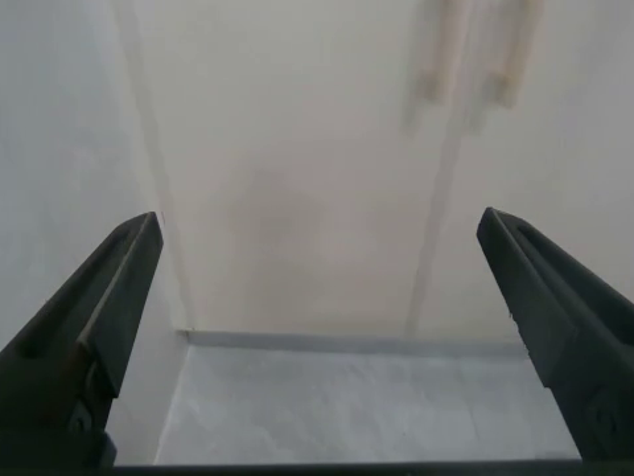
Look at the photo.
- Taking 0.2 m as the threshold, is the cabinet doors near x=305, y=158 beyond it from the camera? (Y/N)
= Y
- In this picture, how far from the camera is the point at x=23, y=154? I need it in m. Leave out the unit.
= 0.384
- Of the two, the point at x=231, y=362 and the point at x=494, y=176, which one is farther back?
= point at x=231, y=362
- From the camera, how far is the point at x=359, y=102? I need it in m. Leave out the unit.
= 0.540
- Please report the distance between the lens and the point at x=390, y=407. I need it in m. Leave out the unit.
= 0.802
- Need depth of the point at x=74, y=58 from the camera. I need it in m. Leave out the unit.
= 0.447
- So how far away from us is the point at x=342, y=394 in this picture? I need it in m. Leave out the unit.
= 0.817
